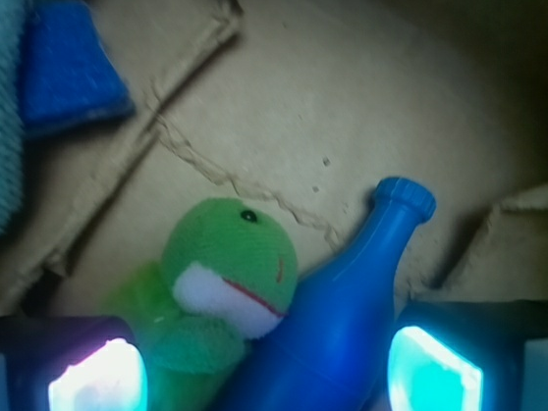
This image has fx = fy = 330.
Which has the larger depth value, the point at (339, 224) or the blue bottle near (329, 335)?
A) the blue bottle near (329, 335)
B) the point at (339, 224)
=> B
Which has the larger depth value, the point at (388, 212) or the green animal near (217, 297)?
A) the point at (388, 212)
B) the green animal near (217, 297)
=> A
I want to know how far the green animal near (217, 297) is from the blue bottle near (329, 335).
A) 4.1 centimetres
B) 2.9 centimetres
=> B
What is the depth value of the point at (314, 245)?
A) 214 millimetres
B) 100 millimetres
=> B
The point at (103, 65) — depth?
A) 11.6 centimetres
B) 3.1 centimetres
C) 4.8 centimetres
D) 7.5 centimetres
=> D
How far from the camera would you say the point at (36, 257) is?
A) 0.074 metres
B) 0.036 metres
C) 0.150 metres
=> A
